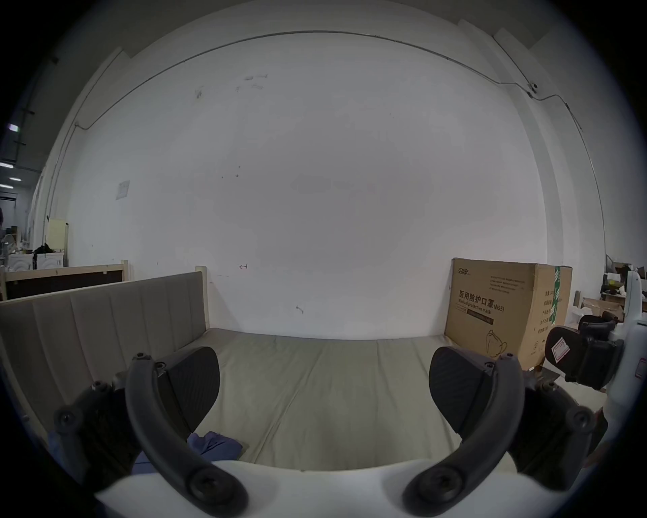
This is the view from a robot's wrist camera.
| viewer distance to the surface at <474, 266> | 33 in |
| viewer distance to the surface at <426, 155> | 39 in |
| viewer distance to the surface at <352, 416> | 17 in |
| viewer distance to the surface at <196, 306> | 35 in |
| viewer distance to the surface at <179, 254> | 40 in |
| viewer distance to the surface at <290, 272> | 41 in |
